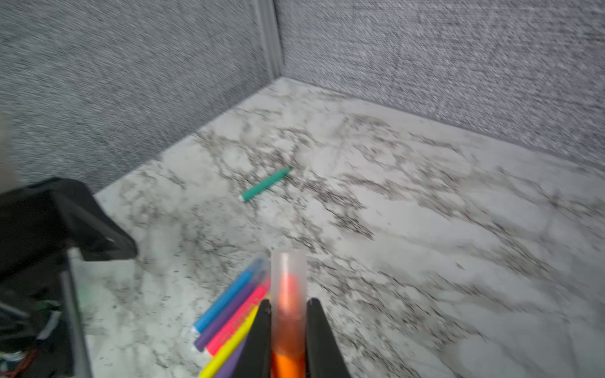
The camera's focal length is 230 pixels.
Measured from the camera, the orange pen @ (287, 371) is 7.7 cm away.
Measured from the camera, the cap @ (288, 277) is 8.8 cm away.
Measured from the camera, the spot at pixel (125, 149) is 58.0 cm away.
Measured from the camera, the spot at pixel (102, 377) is 27.5 cm away.
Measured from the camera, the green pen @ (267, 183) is 44.1 cm away.
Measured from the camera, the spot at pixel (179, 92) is 62.4 cm away.
